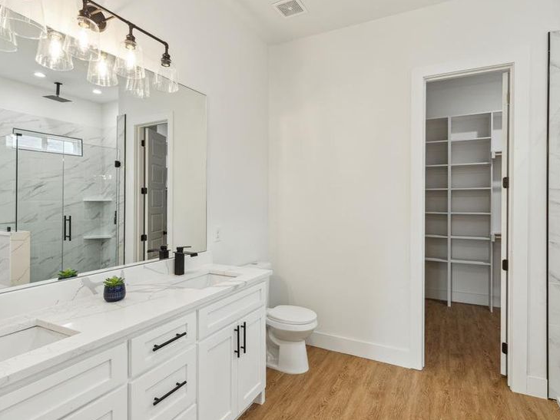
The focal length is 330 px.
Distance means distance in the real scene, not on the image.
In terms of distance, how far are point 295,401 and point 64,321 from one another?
162 centimetres

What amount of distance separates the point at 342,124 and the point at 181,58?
1.48 meters

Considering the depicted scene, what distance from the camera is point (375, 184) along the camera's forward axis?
2887 mm

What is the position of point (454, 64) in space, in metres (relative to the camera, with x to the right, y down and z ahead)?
(1.36, -1.13, 2.57)

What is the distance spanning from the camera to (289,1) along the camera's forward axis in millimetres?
2628

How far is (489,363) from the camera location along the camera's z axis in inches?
110

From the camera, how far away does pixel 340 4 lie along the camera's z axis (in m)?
2.65

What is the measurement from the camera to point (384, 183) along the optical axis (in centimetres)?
285

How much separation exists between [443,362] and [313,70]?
9.36 feet

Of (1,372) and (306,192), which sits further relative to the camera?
(306,192)

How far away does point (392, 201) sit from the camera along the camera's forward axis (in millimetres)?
2817

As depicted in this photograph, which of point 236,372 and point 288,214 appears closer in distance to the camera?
point 236,372

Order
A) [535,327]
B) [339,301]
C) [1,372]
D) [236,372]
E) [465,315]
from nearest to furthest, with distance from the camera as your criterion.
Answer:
[1,372] → [236,372] → [535,327] → [339,301] → [465,315]

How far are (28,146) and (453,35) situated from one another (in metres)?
2.92

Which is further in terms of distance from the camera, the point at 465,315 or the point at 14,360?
the point at 465,315

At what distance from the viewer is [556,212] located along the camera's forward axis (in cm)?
224

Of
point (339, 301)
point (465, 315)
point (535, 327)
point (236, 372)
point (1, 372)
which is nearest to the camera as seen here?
point (1, 372)

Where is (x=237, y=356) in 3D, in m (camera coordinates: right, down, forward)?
(-0.24, 0.85, 1.94)

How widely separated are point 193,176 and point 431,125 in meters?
3.65

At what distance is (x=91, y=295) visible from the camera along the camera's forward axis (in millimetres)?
1679

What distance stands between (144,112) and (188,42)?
2.31 ft

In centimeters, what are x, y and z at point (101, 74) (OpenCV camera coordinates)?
(-92, -70, 171)

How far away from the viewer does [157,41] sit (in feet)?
6.79
